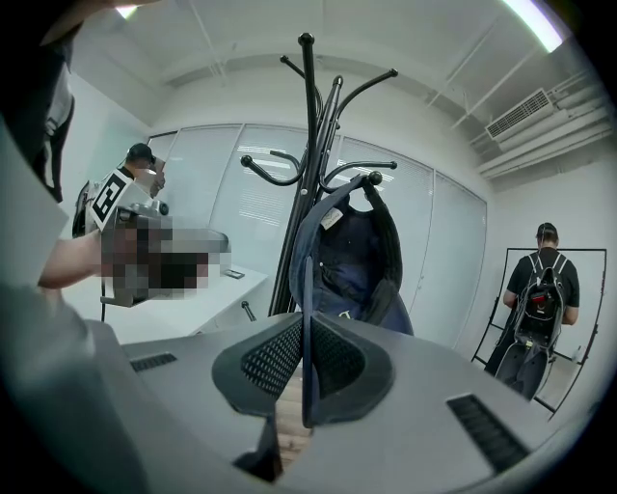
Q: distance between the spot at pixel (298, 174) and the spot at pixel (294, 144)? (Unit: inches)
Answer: 50.5in
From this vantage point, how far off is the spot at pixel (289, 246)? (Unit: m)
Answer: 0.269m
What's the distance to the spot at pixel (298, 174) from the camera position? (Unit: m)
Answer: 0.264m
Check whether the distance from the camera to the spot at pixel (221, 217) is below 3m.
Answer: yes
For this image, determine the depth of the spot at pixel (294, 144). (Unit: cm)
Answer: 123.7cm
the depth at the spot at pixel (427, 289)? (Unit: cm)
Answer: 126.0cm
